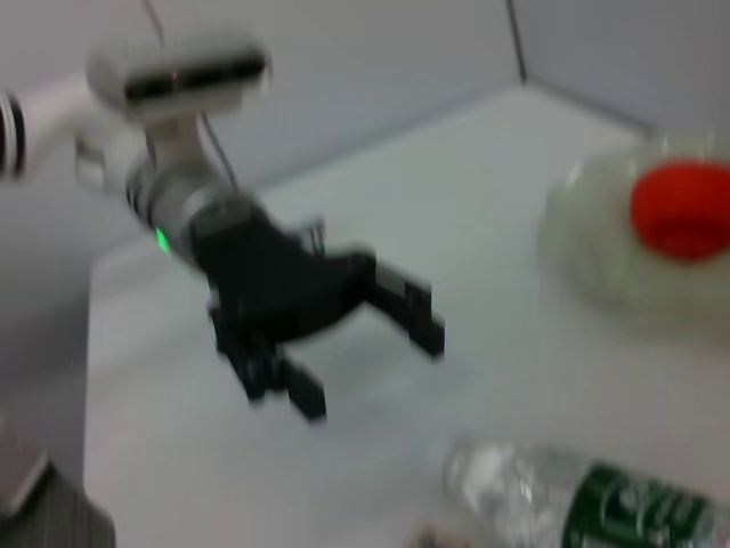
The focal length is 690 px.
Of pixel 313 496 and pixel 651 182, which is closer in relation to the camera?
pixel 313 496

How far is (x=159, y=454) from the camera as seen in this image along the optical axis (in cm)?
54.1

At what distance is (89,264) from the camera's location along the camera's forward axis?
0.861 metres

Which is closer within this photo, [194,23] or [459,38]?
[194,23]

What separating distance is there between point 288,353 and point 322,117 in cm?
38.7

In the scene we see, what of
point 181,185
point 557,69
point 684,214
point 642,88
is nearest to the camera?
point 181,185

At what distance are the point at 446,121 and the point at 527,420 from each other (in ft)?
1.789

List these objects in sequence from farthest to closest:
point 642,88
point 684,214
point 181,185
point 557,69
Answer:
point 557,69 > point 642,88 > point 684,214 > point 181,185

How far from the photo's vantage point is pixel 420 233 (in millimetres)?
700

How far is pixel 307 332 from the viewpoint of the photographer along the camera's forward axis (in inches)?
14.72

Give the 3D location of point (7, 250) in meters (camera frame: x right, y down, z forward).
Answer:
(-0.428, -0.030, 0.818)

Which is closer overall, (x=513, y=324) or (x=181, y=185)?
(x=181, y=185)

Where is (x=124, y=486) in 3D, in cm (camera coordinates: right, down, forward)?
(-18.6, 15.8, 52.3)

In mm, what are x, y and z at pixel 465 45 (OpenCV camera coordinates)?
(119, -294, 887)

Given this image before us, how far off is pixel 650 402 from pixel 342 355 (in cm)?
24.1

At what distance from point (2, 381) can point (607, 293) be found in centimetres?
77.5

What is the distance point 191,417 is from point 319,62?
0.471m

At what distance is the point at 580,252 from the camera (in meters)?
0.554

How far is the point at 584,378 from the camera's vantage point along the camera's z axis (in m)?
0.476

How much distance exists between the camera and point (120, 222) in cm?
85.0

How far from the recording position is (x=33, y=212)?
0.806 metres

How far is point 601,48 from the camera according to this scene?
731 mm

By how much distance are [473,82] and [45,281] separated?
0.598m
